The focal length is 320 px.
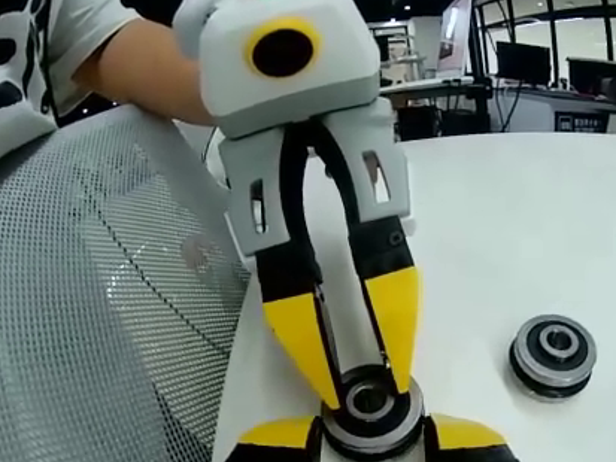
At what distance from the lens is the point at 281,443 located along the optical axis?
81 mm

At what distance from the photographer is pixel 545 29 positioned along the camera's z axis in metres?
2.085

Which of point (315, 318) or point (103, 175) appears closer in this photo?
point (315, 318)

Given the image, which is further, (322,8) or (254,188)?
(254,188)

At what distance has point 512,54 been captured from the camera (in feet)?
5.338

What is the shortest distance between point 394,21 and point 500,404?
4586 millimetres

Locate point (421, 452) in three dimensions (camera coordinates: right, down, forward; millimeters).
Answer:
(42, 88, 98)

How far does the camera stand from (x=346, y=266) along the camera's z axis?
0.240 metres

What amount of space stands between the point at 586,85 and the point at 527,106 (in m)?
0.781

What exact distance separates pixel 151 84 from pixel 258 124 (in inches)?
7.86

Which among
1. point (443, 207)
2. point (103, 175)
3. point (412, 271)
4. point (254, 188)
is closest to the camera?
point (412, 271)

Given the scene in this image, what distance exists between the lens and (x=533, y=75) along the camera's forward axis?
5.364 ft

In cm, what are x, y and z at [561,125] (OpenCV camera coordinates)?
(138.1, -66.3, 130.2)

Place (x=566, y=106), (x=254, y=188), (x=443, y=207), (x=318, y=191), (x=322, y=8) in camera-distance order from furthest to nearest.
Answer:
1. (x=566, y=106)
2. (x=318, y=191)
3. (x=443, y=207)
4. (x=254, y=188)
5. (x=322, y=8)

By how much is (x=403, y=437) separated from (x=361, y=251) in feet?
0.241

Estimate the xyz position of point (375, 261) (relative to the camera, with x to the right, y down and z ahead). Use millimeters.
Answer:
(25, 11, 117)

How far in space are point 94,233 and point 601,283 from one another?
13.18 inches

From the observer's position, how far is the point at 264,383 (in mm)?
156

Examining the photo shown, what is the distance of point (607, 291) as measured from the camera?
134 millimetres

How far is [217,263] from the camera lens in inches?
10.30

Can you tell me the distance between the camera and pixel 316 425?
0.094 metres

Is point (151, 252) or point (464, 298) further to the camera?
point (151, 252)

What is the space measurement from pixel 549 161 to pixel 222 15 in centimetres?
47.8
